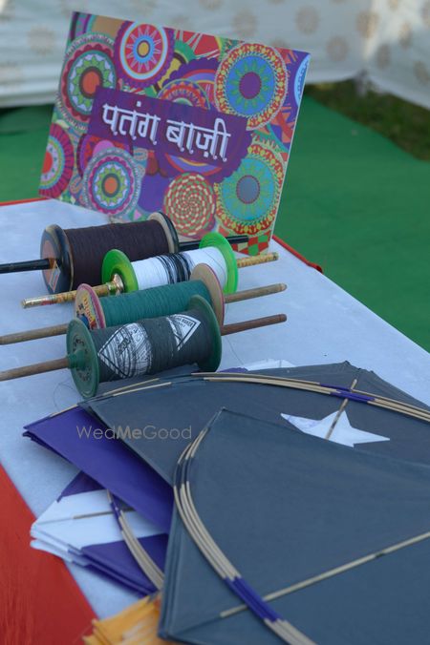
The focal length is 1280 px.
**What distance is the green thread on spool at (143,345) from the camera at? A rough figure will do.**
It's roughly 1.6 m from the lens.

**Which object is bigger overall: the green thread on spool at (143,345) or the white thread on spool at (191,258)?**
Larger one: the green thread on spool.

